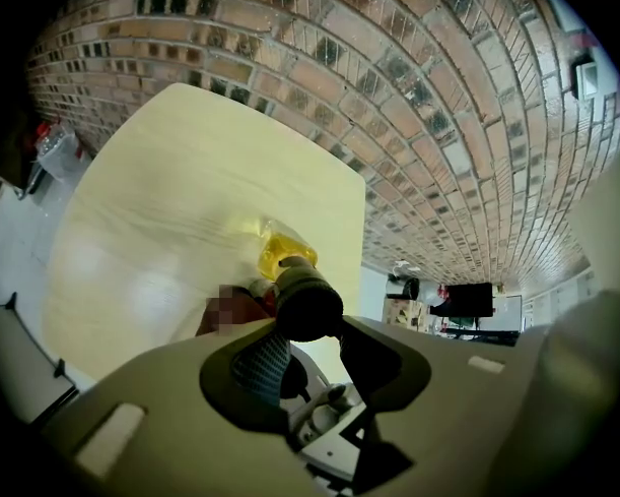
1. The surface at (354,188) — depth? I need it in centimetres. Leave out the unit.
41
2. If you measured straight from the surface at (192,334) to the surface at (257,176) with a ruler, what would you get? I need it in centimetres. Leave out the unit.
29
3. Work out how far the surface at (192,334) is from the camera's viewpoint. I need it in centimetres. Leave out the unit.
17
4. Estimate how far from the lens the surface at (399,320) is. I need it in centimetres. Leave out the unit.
130
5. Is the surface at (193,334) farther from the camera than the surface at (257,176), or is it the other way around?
surface at (257,176)
